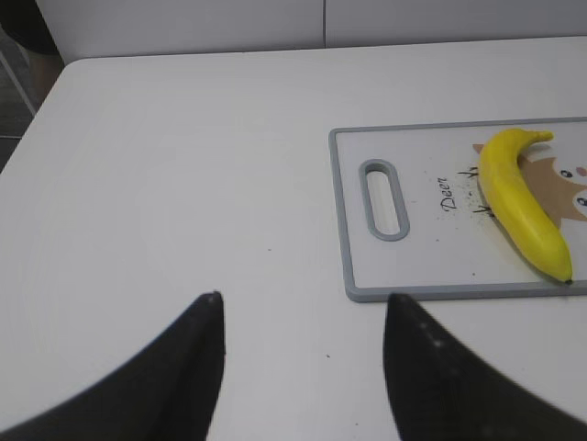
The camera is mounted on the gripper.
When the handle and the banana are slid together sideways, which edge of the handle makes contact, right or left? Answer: right
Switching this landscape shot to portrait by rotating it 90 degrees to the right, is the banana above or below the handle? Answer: below
